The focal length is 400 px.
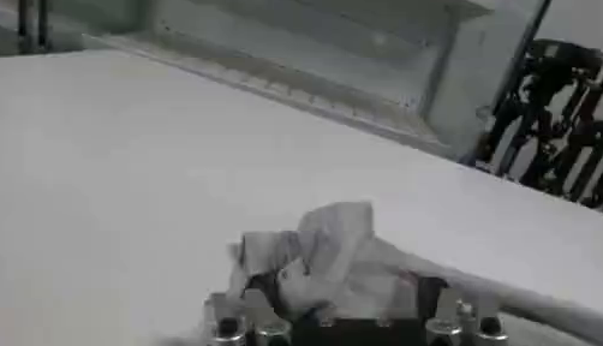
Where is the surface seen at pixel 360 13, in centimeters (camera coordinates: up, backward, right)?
(48.8, -122.6, 18.4)

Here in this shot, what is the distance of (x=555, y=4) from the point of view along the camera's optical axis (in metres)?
1.364

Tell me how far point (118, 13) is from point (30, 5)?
295 millimetres

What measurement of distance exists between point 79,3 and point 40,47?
166 millimetres

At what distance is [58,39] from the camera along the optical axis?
2.941ft

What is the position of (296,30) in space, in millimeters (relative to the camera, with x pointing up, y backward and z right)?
(443, -1257, -15)

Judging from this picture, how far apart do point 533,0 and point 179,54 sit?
2.507 ft

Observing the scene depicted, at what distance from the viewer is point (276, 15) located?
4.071 feet

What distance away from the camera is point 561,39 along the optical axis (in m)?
1.408

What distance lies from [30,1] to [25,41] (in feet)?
0.256

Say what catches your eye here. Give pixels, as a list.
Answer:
- T-shirt (322, 250)
- white table (82, 166)

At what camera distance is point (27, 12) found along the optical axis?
0.821 meters

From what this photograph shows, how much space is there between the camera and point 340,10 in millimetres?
1226

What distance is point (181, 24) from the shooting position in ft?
4.097

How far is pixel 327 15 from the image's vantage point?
123.5 centimetres
